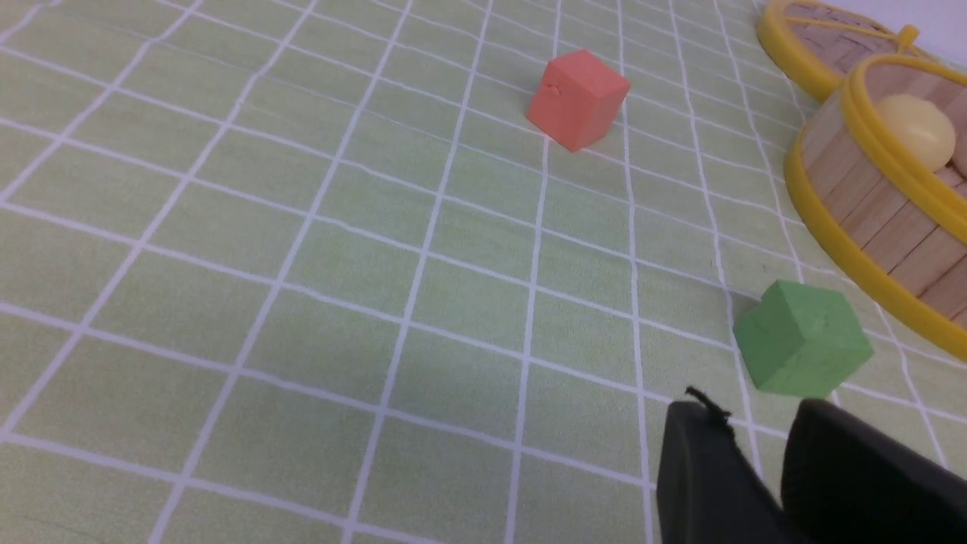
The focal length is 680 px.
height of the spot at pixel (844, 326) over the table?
approximately 3cm
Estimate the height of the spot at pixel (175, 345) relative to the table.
approximately 0cm
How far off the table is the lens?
approximately 20cm
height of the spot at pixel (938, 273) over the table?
approximately 3cm
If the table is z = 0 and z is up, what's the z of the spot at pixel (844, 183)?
approximately 3cm
